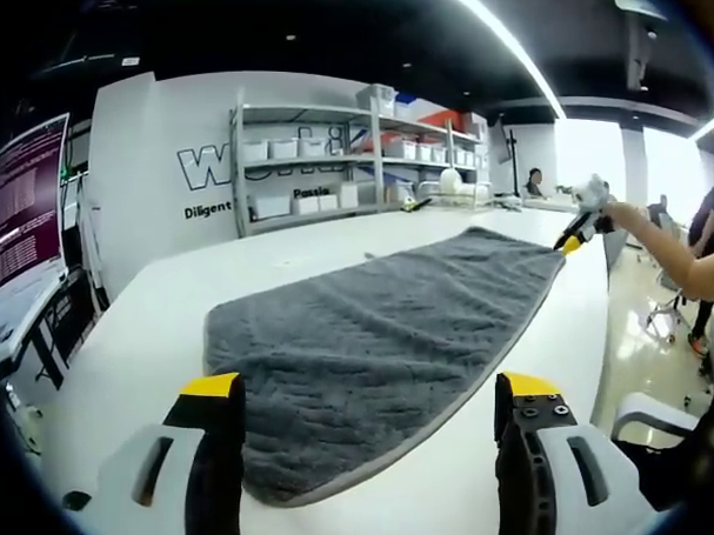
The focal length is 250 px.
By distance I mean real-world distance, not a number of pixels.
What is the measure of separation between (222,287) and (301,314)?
0.802 ft

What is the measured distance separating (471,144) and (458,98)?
99.3 cm

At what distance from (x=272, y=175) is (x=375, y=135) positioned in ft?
4.086

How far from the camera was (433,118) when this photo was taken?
395.0 cm

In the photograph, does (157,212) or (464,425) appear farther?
(157,212)

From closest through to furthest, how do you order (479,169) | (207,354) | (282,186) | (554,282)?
(207,354) < (554,282) < (282,186) < (479,169)

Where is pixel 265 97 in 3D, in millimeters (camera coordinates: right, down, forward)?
(-1102, -1994, 2287)

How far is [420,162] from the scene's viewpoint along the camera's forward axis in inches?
120.88

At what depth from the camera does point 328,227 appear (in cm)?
107.2

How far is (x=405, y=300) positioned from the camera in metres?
0.329

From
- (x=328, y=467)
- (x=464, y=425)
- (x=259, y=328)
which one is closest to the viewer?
(x=328, y=467)

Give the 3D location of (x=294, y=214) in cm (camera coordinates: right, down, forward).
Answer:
(-65.1, -54.9, 250.8)

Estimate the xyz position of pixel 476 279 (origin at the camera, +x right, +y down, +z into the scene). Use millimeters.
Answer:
(193, 19, 371)

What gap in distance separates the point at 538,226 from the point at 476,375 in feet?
3.187

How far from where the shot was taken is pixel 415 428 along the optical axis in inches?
5.52

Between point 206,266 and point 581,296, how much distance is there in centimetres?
86.5

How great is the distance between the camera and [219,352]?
232 mm

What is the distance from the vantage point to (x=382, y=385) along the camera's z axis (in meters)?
0.183

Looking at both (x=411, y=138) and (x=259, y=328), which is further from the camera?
(x=411, y=138)

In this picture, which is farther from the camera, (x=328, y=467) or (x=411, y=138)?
(x=411, y=138)

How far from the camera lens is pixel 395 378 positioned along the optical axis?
18.9 centimetres

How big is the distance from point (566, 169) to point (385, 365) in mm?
6317

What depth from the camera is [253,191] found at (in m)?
2.509
